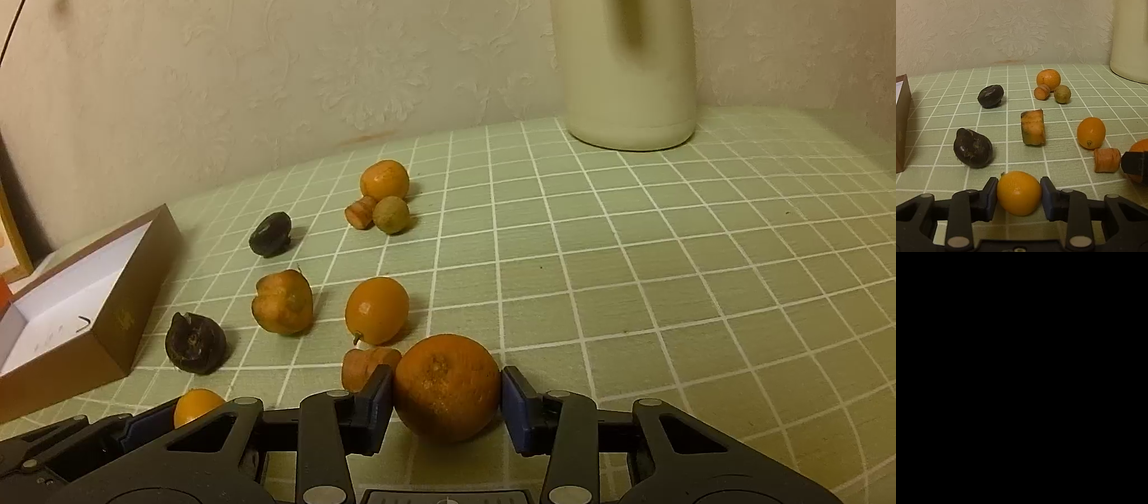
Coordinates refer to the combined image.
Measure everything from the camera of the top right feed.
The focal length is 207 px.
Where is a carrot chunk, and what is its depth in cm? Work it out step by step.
Pixel: (1033, 127)
Edge pixels: (1031, 110), (1034, 146)
Size in the image = sqrt((1034 - 1031)^2 + (146 - 110)^2) = 36 px
Actual size: about 3.6 cm
Distance from the camera = focal length * actual size / size in the image = 207 * 3.6 / 36 = 20.7 cm
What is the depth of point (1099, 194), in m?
0.161
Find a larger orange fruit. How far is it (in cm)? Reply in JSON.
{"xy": [1146, 146], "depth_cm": 15.4}
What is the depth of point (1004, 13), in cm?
40.3
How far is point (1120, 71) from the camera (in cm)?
38.5
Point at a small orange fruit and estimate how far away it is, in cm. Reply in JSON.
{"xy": [1019, 192], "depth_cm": 12.9}
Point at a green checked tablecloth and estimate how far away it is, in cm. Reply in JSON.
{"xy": [1095, 100], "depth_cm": 30.2}
